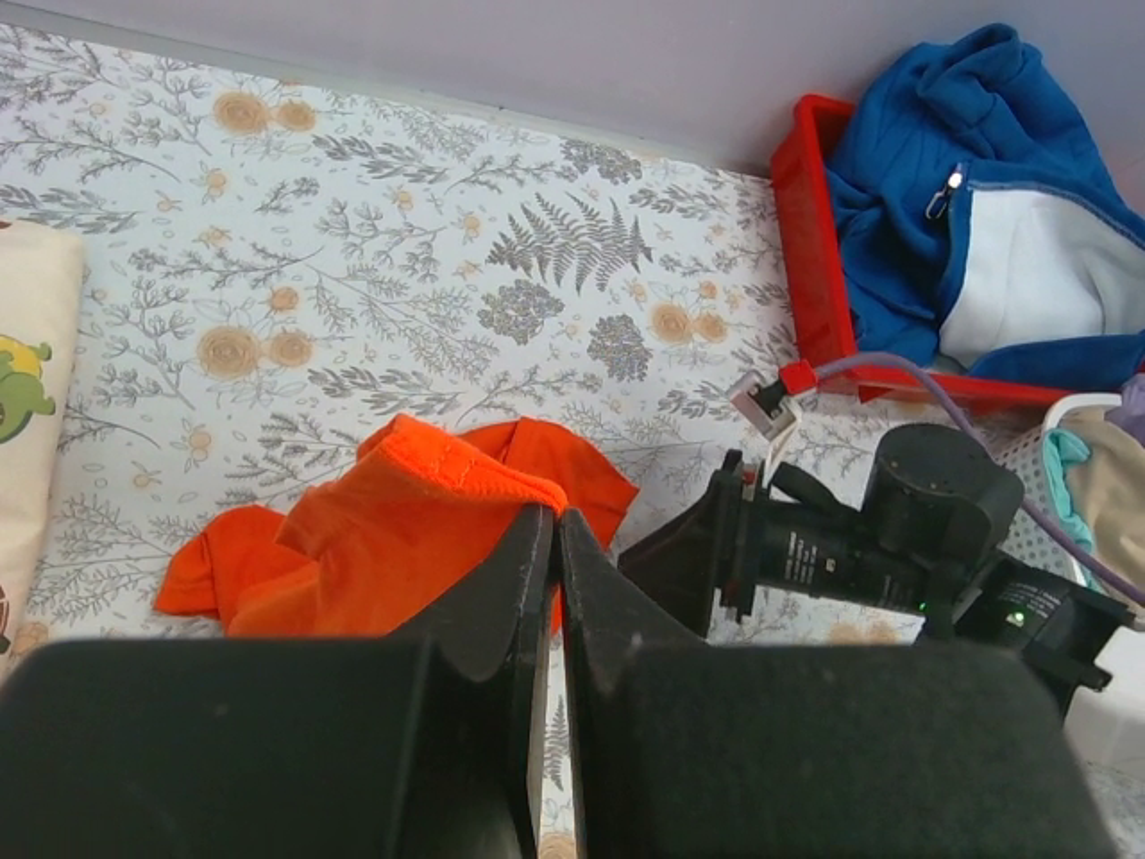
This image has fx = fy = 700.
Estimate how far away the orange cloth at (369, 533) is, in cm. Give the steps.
Actual size: about 30.2 cm
Edge pixels: (172, 613), (590, 445)
Apparent size = sqrt((590 - 172)^2 + (613 - 445)^2) = 450 px
Distance = focal length * actual size / apparent size = 700 * 30.2 / 450 = 47.0 cm
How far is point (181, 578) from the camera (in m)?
0.427
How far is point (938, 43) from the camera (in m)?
0.604
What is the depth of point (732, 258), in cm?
66.8
